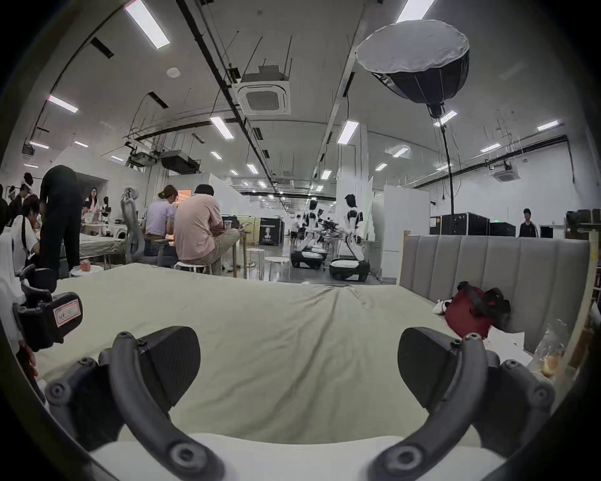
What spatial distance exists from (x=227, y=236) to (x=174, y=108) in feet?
19.671

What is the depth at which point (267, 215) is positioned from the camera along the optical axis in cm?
755.5

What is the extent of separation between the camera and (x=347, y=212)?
3.008 meters

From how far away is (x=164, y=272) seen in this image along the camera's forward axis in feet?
2.939

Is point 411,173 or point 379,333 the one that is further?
point 411,173

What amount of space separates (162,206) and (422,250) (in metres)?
2.260

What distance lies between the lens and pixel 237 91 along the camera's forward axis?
226.2cm

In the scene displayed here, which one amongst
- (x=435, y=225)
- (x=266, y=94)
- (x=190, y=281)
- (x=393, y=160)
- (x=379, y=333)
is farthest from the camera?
(x=393, y=160)

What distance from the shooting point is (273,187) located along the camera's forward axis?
302.41 inches

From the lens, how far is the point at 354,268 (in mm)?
2820

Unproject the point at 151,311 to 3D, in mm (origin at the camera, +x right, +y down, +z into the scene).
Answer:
(-510, 242, 440)

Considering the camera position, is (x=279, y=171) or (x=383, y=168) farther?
(x=279, y=171)

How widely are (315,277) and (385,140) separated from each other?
6.073 meters

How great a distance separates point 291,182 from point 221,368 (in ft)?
26.447

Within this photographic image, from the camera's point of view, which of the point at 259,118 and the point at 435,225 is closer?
the point at 435,225

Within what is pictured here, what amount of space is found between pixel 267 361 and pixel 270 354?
1.05 inches

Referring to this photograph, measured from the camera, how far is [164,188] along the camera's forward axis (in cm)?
157.7

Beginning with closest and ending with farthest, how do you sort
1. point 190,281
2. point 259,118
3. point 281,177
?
point 190,281, point 259,118, point 281,177

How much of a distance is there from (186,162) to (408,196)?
692.1 centimetres

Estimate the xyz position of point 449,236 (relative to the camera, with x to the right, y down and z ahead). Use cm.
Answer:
(71.4, -2.0, 65.6)

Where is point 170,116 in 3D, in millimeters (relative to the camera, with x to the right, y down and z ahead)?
(-4536, -4328, 4125)

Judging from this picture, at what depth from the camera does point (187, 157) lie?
17.250ft

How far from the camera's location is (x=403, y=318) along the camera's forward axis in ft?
1.910
